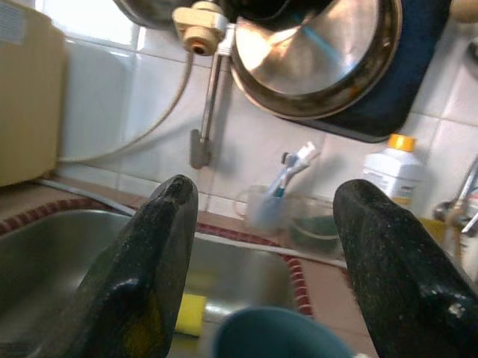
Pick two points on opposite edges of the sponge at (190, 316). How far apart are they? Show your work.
Real size ≈ 6.5 cm
Edge pixels: (187, 334), (194, 295)
Apparent size = √((194 − 187)² + (334 − 295)²) = 40 px
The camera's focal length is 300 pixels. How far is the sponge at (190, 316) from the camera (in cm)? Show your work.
Depth = focal length × real size / apparent size = 300 × 6.5 / 40 = 48.8 cm
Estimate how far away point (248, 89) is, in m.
0.537
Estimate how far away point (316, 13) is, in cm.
45.4
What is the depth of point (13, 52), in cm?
43.0
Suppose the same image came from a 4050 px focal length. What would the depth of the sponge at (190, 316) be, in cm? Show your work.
Depth = focal length × real size / apparent size = 4050 × 6.5 / 40 = 658.1 cm
